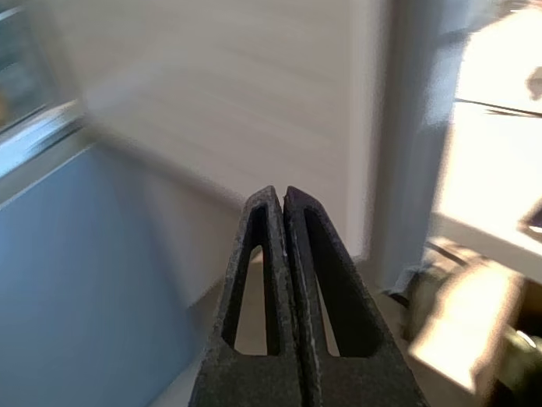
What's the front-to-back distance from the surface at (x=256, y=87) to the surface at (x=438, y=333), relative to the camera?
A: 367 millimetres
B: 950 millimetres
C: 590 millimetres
B
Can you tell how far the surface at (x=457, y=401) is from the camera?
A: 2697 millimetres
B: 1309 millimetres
B
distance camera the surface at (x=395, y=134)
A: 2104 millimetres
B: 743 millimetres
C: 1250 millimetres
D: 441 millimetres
D
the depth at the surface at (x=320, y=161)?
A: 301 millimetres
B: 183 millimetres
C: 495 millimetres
C
